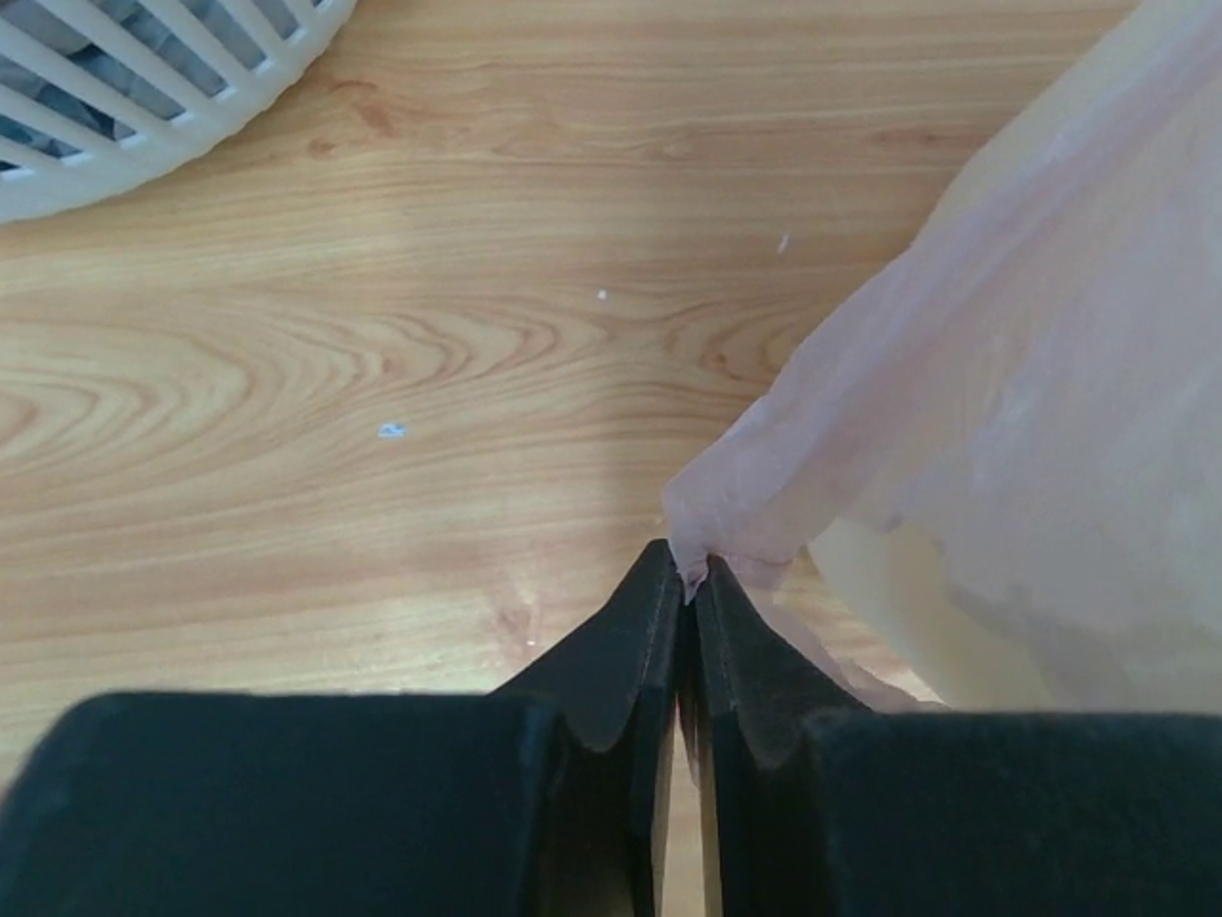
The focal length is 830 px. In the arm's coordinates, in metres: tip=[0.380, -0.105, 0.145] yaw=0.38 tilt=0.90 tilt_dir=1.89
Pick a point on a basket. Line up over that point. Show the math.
Basket: pixel (41, 100)
Going straight down, the gripper lands at: (658, 531)
Offset right in the image ≈ -0.140 m
Offset up in the image ≈ 0.096 m
Image right, in the arm's axes = (cos(yaw), sin(yaw)) = (cos(0.38), sin(0.38)) = (0.929, 0.371)
Image up, in the arm's axes = (-sin(yaw), cos(yaw)) = (-0.371, 0.929)
Move = offset right × image right + offset up × image up = -0.140 × (0.929, 0.371) + 0.096 × (-0.371, 0.929) = (-0.166, 0.037) m
New position = tip + move = (0.380, -0.105) + (-0.166, 0.037) = (0.214, -0.068) m
Length of the move = √((-0.166)² + 0.037²) = 0.170 m
Lined up to begin with (within 0.02 m)? 0.170 ≥ 0.02, so no
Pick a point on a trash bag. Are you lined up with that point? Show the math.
Trash bag: pixel (1110, 444)
Going straight down, the gripper lands at: (658, 531)
Offset right in the image ≈ 0.147 m
Offset up in the image ≈ 0.032 m
Image right, in the arm's axes = (cos(yaw), sin(yaw)) = (cos(0.38), sin(0.38)) = (0.929, 0.371)
Image up, in the arm's axes = (-sin(yaw), cos(yaw)) = (-0.371, 0.929)
Move = offset right × image right + offset up × image up = 0.147 × (0.929, 0.371) + 0.032 × (-0.371, 0.929) = (0.125, 0.084) m
New position = tip + move = (0.380, -0.105) + (0.125, 0.084) = (0.505, -0.021) m
Length of the move = √(0.125² + 0.084²) = 0.151 m
Lined up (within 0.02 m)? 0.151 ≥ 0.02, so no
